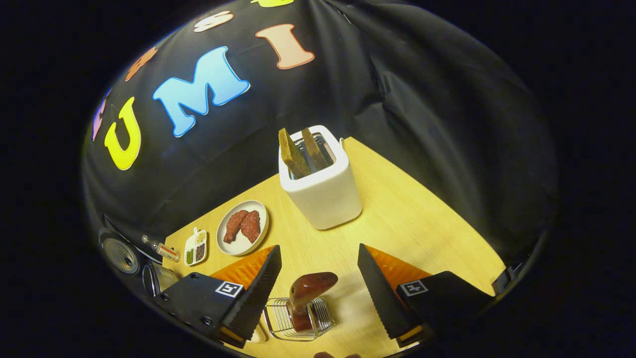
[INFO] nearest to cam (the dark wooden spoon at <308, 288>|the white toaster at <320, 189>): The dark wooden spoon.
[INFO] spatial distance point <211, 260> to point <293, 213>: 0.333 meters.
[INFO] distance from the dark wooden spoon at <308, 288> to the wooden table at <422, 223>: 0.277 meters.
[INFO] distance from camera to the wooden table at <422, 223>: 0.264 meters.
[INFO] point <320, 108> distance to camera: 0.581 meters.
[INFO] point <187, 226> observed depth: 0.530 meters.
